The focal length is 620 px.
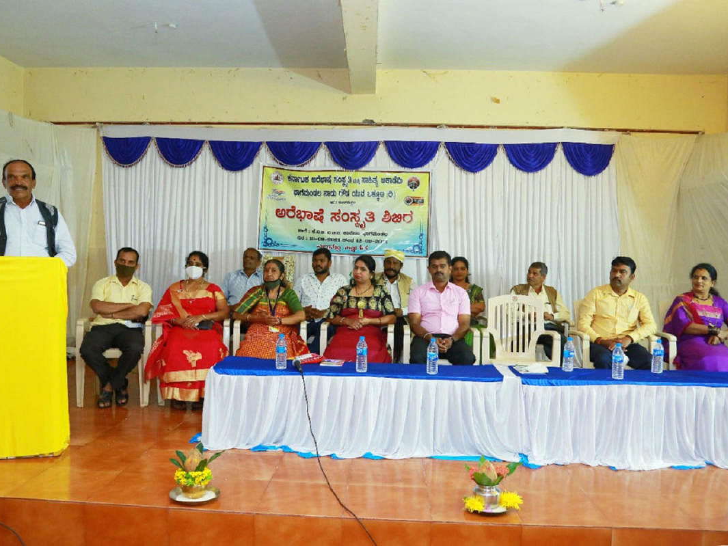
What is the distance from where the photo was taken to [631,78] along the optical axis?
22.2 feet

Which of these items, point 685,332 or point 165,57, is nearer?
point 685,332

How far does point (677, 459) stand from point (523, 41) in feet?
13.0

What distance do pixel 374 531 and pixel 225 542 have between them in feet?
2.21

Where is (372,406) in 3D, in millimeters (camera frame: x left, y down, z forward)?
(-51, 788, 3631)

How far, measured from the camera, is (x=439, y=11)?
5.24m

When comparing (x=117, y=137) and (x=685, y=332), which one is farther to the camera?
(x=117, y=137)

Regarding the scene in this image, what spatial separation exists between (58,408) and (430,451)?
2.16 metres

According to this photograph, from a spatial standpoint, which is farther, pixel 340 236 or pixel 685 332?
pixel 340 236

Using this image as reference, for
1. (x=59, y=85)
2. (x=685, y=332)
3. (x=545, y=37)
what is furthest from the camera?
(x=59, y=85)

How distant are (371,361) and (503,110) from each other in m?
3.44

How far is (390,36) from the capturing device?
5.79 metres

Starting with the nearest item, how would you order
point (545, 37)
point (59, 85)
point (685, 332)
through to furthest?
point (685, 332)
point (545, 37)
point (59, 85)

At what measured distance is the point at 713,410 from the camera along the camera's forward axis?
3.63 meters

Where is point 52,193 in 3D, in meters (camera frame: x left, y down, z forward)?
(3.28, -0.84, 6.42)

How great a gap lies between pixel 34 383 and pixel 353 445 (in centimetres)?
184

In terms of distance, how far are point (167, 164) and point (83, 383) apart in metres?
2.79

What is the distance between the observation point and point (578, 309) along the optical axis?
5.28 m

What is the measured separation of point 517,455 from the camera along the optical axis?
3.63 meters

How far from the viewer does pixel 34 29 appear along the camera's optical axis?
5728 mm

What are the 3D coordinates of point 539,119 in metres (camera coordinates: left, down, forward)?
(-1.90, -1.66, 6.72)

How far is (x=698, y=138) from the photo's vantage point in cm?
659

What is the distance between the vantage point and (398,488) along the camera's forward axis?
317cm
